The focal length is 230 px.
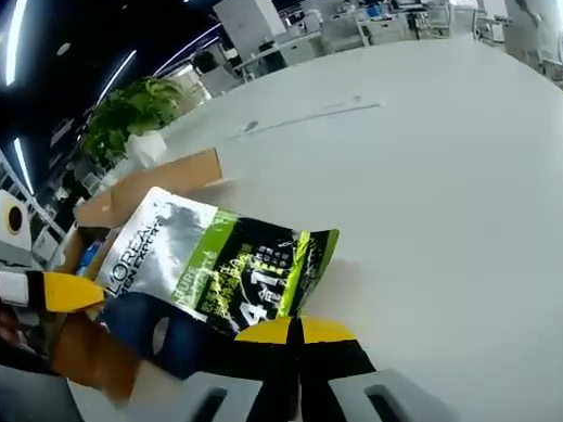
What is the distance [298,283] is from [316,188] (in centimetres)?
11.6

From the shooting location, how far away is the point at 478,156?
0.491 feet

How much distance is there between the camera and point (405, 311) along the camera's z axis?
0.11 m

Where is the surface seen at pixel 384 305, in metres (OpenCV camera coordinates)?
(0.061, 0.056, 0.118)

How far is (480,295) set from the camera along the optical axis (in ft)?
0.29

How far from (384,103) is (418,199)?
0.645ft

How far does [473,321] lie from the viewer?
8.2 centimetres

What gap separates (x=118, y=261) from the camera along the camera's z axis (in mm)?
136

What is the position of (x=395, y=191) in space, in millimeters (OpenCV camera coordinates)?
(94, -17, 172)

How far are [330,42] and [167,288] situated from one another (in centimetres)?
310.3

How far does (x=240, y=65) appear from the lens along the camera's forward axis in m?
2.94

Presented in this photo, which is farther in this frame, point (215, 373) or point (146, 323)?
point (146, 323)

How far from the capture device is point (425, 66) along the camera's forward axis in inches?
13.19

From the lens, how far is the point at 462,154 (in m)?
0.16

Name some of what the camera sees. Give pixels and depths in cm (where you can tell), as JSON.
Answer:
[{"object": "white table", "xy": [466, 177], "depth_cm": 14.4}, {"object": "cardboard shoe box", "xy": [152, 183]}]

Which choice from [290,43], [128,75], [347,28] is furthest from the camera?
[128,75]

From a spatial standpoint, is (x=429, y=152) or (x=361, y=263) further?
(x=429, y=152)
